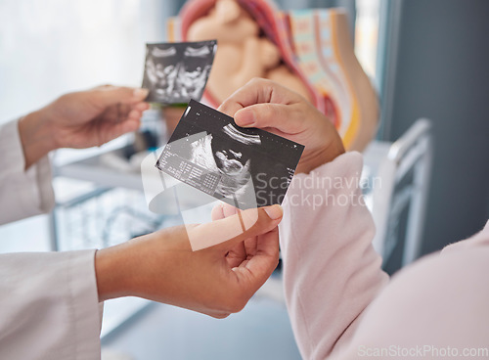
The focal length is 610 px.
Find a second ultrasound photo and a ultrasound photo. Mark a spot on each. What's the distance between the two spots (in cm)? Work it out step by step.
Second ultrasound photo: at (177, 70), depth ≈ 67.1 cm
Ultrasound photo: at (230, 159), depth ≈ 47.7 cm
Offset in the image plane ≈ 12.2 cm
Depth offset = 67.1 - 47.7 = 19.4 cm
Straight-line distance = √(offset in the image plane² + depth offset²) = √(12.2² + 19.4²) = 22.9 cm
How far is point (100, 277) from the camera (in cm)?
46.2
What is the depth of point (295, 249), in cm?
55.7
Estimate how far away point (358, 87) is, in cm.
84.2
